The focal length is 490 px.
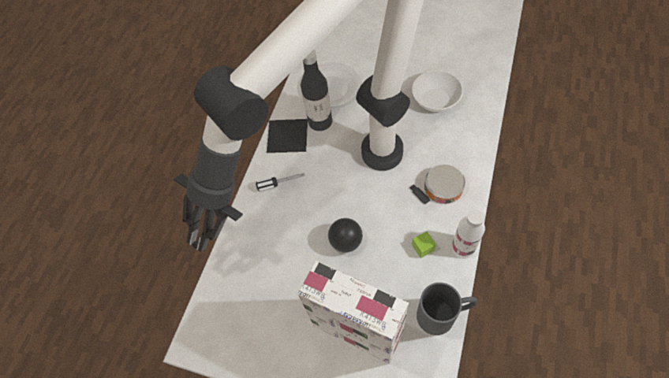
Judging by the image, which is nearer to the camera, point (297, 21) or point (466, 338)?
point (297, 21)

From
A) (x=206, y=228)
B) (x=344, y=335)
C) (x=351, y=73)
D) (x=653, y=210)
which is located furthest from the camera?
(x=653, y=210)

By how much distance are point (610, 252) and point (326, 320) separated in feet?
4.022

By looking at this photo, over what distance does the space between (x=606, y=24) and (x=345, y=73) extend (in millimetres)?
1493

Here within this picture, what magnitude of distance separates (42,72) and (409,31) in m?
2.065

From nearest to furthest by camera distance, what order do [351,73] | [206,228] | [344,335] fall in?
1. [206,228]
2. [344,335]
3. [351,73]

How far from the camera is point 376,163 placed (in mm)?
1092

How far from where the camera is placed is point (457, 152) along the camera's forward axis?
44.34 inches

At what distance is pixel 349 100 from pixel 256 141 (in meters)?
0.845

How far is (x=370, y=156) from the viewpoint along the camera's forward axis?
109.9cm

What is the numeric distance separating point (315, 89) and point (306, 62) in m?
0.073

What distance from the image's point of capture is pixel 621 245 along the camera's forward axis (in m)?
1.646

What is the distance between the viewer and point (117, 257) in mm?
1771

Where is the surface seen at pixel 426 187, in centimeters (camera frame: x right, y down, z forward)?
(19.9, -0.3, 106.0)

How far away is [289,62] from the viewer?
0.674 meters

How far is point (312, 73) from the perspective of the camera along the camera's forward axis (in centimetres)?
102.8

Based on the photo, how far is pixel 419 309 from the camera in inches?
35.18

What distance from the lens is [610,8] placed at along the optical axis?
7.089ft

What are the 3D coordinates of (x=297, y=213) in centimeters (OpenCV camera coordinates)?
(-8.3, 5.5, 108.4)

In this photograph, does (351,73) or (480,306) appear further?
(480,306)

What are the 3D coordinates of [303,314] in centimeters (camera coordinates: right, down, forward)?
(-6.2, 25.0, 97.5)

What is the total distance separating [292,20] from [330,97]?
0.564 metres
